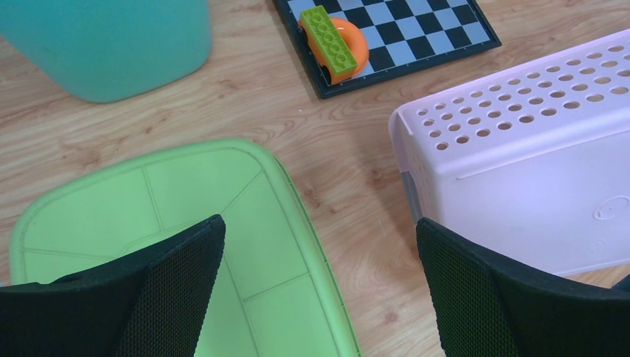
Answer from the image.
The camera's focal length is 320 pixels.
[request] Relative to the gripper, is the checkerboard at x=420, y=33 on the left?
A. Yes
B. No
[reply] B
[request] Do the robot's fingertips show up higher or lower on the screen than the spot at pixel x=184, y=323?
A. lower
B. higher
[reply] B
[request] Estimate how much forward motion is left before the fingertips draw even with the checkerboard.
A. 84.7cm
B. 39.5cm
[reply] B
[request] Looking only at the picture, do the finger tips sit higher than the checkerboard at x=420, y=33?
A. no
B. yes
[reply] A
